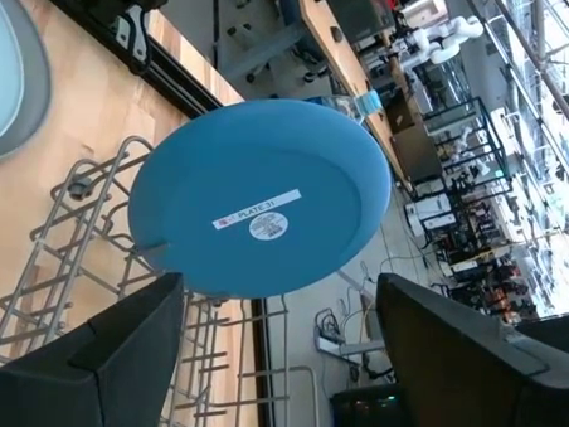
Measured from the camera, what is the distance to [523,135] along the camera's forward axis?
527.4 centimetres

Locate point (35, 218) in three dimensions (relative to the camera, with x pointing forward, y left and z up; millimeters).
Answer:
(357, 233, -5)

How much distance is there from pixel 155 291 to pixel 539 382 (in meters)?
0.069

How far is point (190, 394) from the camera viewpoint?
0.453m

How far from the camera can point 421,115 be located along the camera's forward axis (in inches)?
125.10

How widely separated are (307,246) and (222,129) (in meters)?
0.118

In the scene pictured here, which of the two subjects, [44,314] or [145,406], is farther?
[44,314]

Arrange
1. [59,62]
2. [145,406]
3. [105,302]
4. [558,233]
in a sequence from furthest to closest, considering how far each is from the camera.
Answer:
[558,233]
[59,62]
[105,302]
[145,406]

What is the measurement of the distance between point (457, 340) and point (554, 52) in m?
6.229

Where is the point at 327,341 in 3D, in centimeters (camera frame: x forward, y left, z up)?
(270.6, -27.6, -84.2)

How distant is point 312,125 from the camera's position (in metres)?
0.264

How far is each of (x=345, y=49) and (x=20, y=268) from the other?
2587 millimetres

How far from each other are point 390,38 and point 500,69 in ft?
8.514

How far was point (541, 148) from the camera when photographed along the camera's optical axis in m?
5.178

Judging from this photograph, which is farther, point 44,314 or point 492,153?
point 492,153

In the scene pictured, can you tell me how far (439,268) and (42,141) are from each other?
557.2 cm

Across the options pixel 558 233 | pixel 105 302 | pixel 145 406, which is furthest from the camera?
pixel 558 233

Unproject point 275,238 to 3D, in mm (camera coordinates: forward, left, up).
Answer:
(311, 8, -19)

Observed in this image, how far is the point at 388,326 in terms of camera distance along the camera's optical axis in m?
0.100

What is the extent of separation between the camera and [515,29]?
5.388 metres

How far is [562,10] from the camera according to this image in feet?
16.609

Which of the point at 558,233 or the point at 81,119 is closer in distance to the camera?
the point at 81,119

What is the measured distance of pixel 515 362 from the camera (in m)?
0.064
